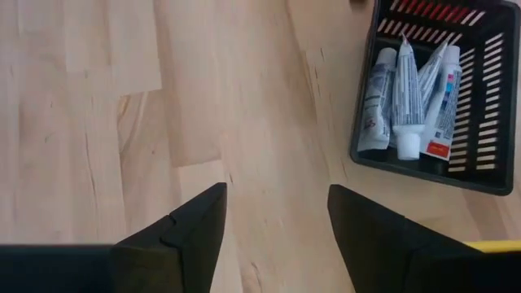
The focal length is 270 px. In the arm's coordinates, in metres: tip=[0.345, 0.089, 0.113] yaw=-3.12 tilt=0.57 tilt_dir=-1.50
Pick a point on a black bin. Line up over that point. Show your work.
Black bin: pixel (480, 166)
Where the gripper would land: (275, 199)
Gap right in the image ≈ 0.158 m
Gap up in the image ≈ 0.024 m
Image right, in the arm's axes = (cos(yaw), sin(yaw)) = (cos(-3.12), sin(-3.12)) = (-1.000, -0.022)
Image up, in the arm's axes = (-sin(yaw), cos(yaw)) = (0.022, -1.000)
Move = gap right × image right + gap up × image up = 0.158 × (-1.000, -0.022) + 0.024 × (0.022, -1.000) = (-0.157, -0.027) m
New position = tip + move = (0.345, 0.089) + (-0.157, -0.027) = (0.188, 0.062) m
Distance to move = √((-0.157)² + (-0.027)²) = 0.159 m
Lined up before moving (within 0.02 m)? 0.159 ≥ 0.02, so no
